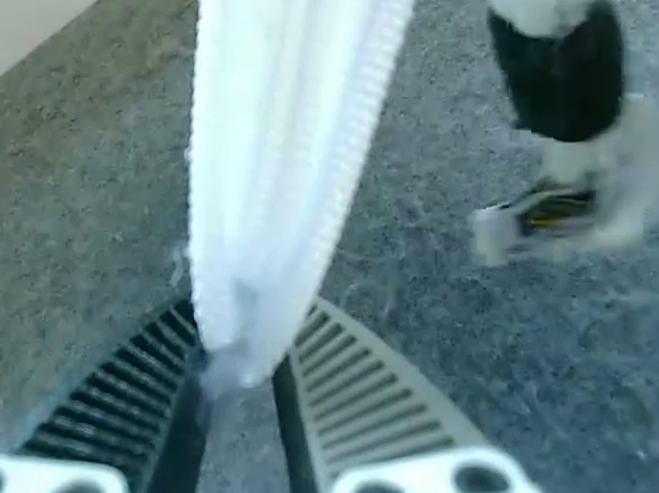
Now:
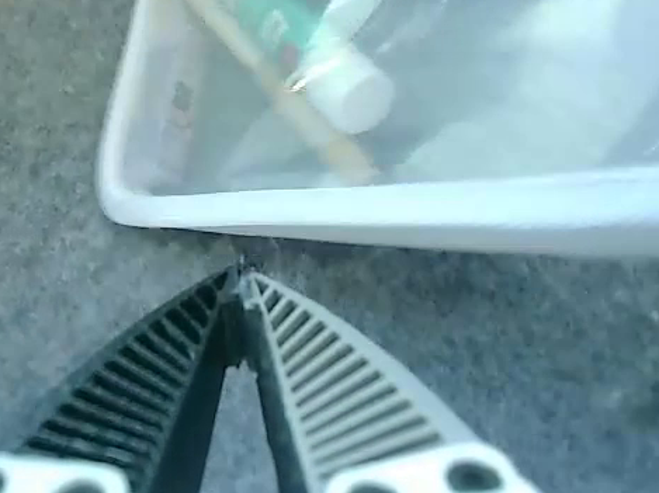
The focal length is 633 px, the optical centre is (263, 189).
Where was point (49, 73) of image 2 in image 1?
[100, 221]
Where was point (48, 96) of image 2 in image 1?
[99, 242]
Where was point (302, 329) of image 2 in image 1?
on the gripper
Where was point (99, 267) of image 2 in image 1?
hidden
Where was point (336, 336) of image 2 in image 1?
on the gripper
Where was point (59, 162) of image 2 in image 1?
[110, 303]
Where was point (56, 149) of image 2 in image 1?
[107, 291]
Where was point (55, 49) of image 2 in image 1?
[105, 200]
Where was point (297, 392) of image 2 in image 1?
on the gripper
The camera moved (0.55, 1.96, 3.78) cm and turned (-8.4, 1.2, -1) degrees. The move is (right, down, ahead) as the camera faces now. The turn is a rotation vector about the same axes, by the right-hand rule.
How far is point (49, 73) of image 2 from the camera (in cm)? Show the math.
Match in image 1: (100, 221)
Lens distortion: small
Corrected for the turn = (100, 221) rotated by (8.4, -1.2, 1) degrees = (85, 125)
Shift in y = 125 − 73 = 52 px
Pixels from centre = 125 − 189 = -64 px
Depth = (focal length × move down − pixels from centre × move ahead) / shift = (633 × 1.96 − (-64) × 3.78) / 52 = (1240.68 − (-241.92)) / 52 = 1482.6 / 52 = 28.5 cm
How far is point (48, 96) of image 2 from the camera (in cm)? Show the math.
Match in image 1: (99, 242)
Lens distortion: small
Corrected for the turn = (99, 242) rotated by (8.4, -1.2, 1) degrees = (85, 146)
Shift in y = 146 − 96 = 50 px
Pixels from centre = 146 − 189 = -43 px
Depth = (focal length × move down − pixels from centre × move ahead) / shift = (633 × 1.96 − (-43) × 3.78) / 50 = (1240.68 − (-162.54)) / 50 = 1403.22 / 50 = 28.1 cm
